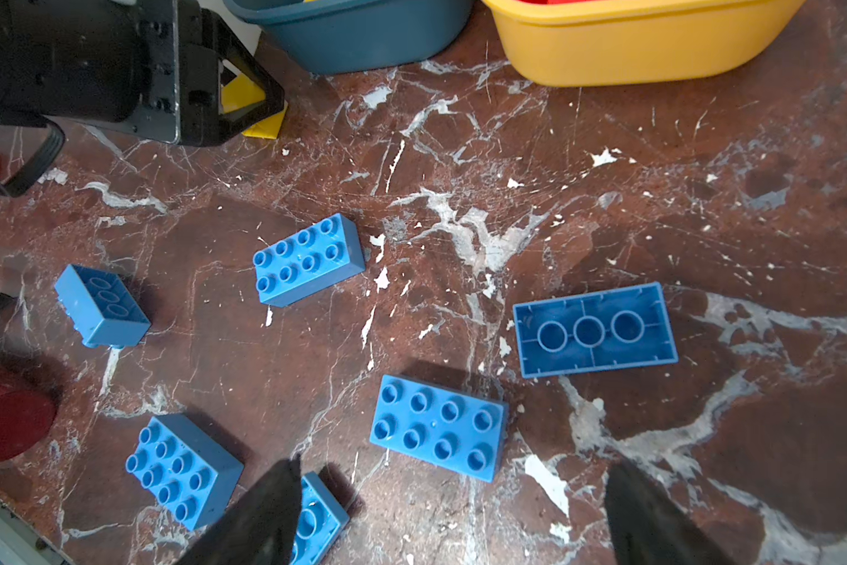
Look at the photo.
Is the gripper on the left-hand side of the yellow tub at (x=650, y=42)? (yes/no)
yes

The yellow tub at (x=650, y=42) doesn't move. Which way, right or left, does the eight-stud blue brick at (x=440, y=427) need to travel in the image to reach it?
right

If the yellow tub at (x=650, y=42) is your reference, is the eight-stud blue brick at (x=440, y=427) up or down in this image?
down

